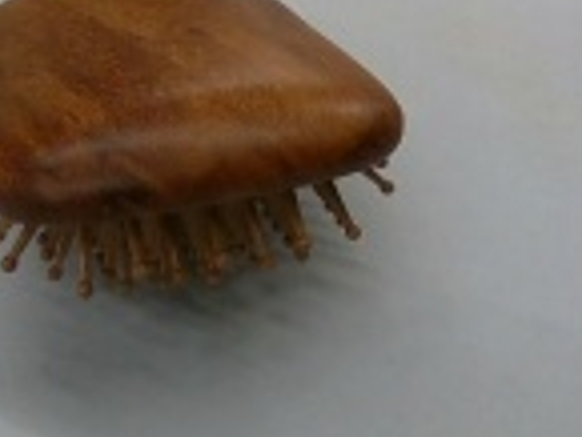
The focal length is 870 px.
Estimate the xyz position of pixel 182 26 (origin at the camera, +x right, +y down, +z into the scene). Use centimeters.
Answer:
(-2.3, -4.1, 18.3)

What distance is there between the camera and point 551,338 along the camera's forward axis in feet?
0.61

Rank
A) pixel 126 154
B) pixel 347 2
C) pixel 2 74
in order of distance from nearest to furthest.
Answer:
1. pixel 126 154
2. pixel 2 74
3. pixel 347 2

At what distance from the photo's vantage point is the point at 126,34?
7.07 inches

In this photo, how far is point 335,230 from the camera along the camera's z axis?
210 mm

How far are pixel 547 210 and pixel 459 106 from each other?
4.9cm

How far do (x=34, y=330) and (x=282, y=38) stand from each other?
0.08 meters

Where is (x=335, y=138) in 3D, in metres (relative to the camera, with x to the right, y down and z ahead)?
(0.007, -0.015, 0.158)

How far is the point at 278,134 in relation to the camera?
155 millimetres

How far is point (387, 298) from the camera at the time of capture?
0.19 meters

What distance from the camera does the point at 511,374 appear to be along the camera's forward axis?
178 millimetres

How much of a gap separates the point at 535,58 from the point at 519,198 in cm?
7.3

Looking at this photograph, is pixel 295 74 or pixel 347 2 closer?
pixel 295 74

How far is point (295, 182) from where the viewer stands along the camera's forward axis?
0.16 metres

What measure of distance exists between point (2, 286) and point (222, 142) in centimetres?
7.4

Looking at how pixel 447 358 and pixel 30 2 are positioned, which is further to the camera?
pixel 30 2

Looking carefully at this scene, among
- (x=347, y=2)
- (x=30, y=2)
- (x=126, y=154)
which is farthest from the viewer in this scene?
(x=347, y=2)

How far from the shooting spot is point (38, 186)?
147mm

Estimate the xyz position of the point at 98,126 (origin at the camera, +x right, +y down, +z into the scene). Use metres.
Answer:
(-0.034, -0.016, 0.152)

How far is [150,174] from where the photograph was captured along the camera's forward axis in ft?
0.49

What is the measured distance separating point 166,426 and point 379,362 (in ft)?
0.15
